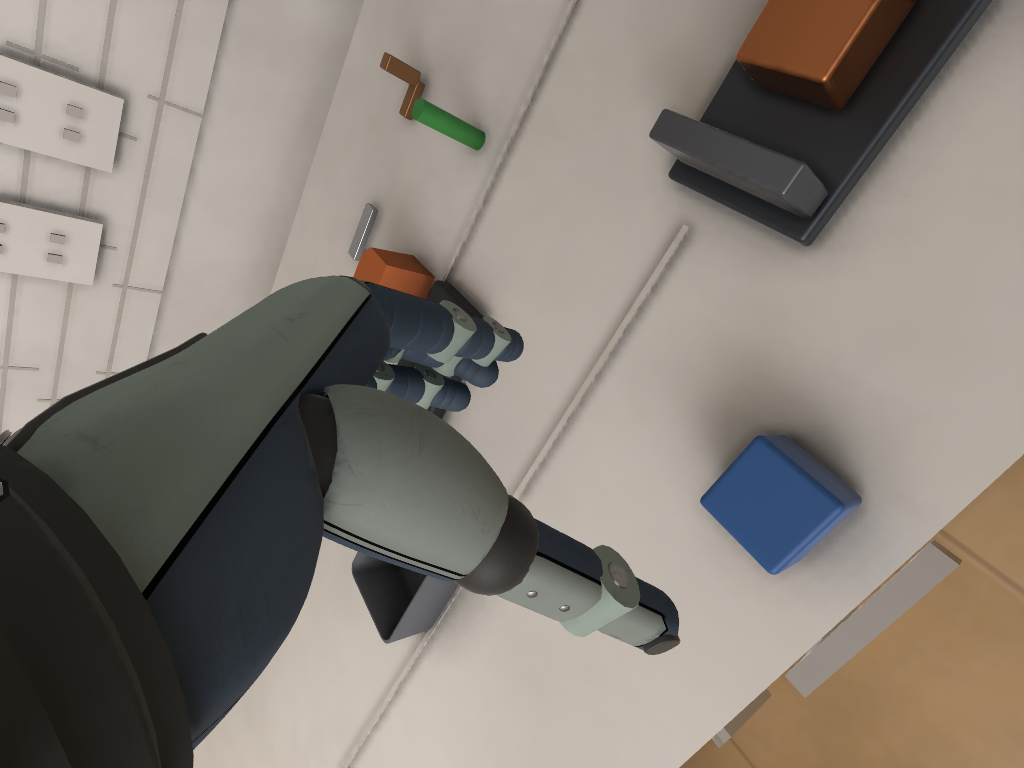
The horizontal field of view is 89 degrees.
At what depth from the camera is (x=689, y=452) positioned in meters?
0.294

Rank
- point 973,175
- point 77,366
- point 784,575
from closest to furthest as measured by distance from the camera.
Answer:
1. point 973,175
2. point 784,575
3. point 77,366

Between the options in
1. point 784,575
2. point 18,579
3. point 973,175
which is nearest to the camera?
point 18,579

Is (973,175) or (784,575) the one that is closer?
(973,175)

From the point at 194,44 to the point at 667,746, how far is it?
119.9cm

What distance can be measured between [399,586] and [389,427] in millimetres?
431

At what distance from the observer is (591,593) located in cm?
10.2

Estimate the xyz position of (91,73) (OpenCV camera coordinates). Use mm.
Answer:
(-696, -514, 868)

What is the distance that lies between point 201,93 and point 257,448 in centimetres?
117.9

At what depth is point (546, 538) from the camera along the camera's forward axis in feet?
0.330

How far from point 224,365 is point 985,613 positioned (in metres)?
1.199

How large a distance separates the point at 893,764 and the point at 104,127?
177.3cm

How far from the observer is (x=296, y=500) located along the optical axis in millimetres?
68

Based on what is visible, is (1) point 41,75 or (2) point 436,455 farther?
(1) point 41,75

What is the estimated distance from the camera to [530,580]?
97 mm

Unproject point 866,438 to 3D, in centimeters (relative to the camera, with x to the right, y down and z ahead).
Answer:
(15.9, 2.4, 23.6)

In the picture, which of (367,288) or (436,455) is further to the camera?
(367,288)

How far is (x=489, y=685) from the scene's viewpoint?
0.393 metres

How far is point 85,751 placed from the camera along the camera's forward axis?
0.039 metres

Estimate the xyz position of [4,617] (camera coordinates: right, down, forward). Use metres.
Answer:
(-0.037, 0.017, 0.038)

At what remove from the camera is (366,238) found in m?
0.558

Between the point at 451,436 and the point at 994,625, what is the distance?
1.169 m

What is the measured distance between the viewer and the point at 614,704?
1.043 feet
